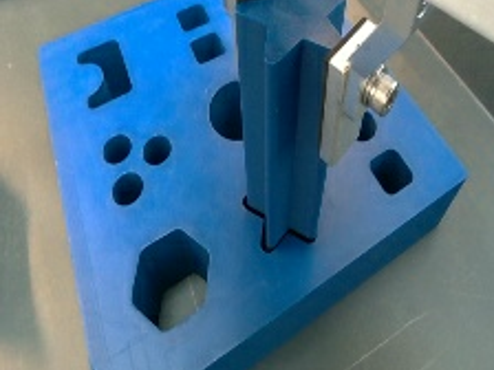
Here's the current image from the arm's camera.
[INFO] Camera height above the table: 8.9 inches
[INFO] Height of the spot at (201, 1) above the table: 1.9 inches
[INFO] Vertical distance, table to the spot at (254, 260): 2.0 inches
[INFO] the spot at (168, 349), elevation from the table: 2.0 inches
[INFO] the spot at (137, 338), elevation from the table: 2.0 inches
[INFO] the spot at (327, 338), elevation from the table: 0.0 inches
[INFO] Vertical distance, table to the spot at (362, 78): 6.1 inches
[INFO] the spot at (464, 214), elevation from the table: 0.0 inches
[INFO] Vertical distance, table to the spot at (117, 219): 2.0 inches
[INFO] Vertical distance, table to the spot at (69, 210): 2.0 inches
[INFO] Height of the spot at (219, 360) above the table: 1.9 inches
